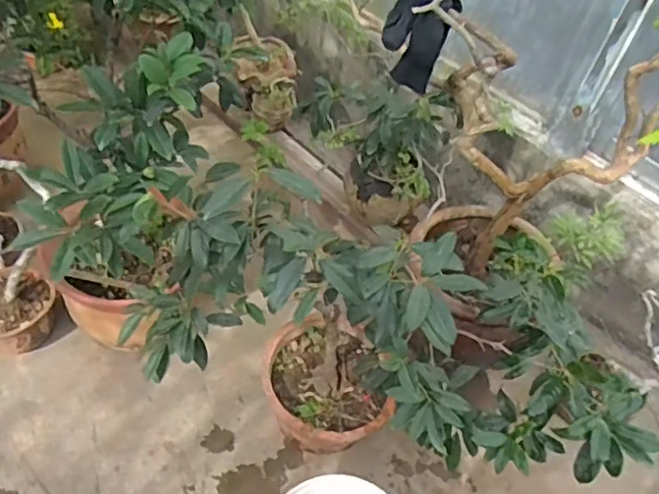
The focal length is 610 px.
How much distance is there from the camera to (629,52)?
1.493 m

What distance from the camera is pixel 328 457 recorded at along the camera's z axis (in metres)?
1.581

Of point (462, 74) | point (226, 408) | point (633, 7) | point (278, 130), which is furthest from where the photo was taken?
point (278, 130)

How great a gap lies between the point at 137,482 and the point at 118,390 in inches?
10.24

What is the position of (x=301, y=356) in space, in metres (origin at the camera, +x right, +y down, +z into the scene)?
(-0.073, 0.280, 1.552)

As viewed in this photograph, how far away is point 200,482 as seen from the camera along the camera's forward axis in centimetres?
149.5

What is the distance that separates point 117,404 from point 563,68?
1486mm

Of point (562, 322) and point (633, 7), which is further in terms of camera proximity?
point (633, 7)

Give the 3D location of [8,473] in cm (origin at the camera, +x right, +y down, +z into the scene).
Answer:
(-77.5, 54.7, 144.3)

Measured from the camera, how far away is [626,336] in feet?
6.262

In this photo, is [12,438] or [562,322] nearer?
[562,322]

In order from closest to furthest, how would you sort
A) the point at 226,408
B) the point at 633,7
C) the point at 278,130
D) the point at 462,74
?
the point at 462,74
the point at 633,7
the point at 226,408
the point at 278,130

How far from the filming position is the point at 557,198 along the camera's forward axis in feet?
5.933

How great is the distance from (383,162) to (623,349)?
3.217ft

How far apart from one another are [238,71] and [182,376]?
0.967 metres

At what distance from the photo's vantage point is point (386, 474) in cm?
158.3

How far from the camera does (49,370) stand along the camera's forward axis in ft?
5.385

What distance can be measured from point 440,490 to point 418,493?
0.061 m

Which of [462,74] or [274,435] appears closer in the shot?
[462,74]

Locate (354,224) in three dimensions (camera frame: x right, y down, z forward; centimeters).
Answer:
(7.2, -6.7, 182.3)

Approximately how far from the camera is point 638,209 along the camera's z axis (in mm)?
1649

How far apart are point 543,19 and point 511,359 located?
98.9cm

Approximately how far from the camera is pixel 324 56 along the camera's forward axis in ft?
7.357
